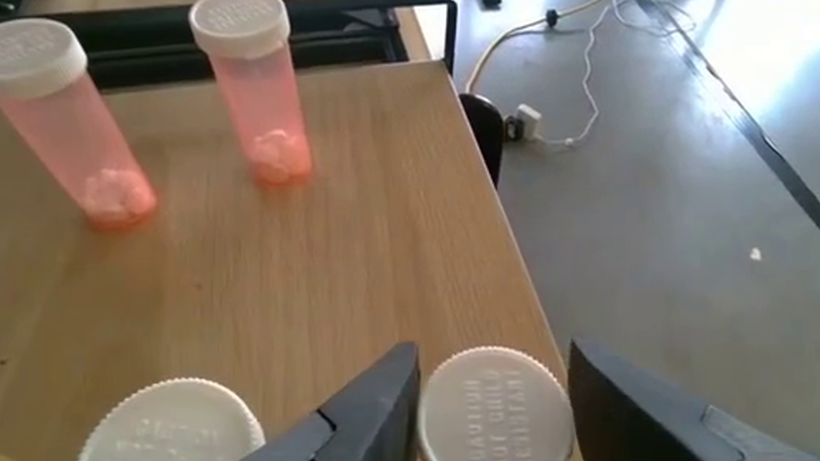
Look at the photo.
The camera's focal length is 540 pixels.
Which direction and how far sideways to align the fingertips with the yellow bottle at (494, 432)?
Left: 0.4 centimetres
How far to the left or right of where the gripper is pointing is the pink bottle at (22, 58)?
Left: 12.0 centimetres
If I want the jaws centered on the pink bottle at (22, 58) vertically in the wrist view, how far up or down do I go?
Up: 5.9 centimetres
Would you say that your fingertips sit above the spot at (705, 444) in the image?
Yes
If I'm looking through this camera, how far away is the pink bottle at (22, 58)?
About 13.4 centimetres
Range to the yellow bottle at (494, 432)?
About 8.5 centimetres
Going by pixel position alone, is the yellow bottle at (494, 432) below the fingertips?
Yes
